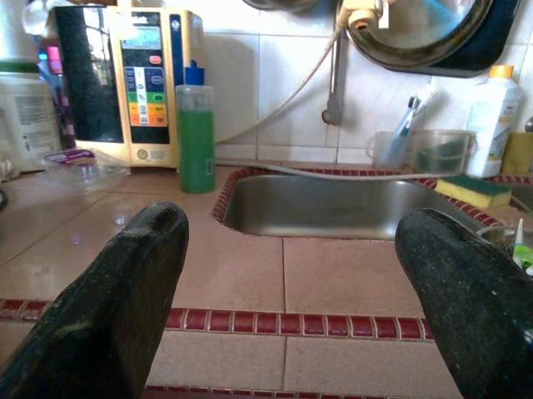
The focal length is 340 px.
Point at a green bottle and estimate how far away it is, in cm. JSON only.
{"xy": [195, 99], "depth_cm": 49.6}
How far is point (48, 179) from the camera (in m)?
0.55
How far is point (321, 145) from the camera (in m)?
0.76
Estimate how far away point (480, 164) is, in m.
0.68
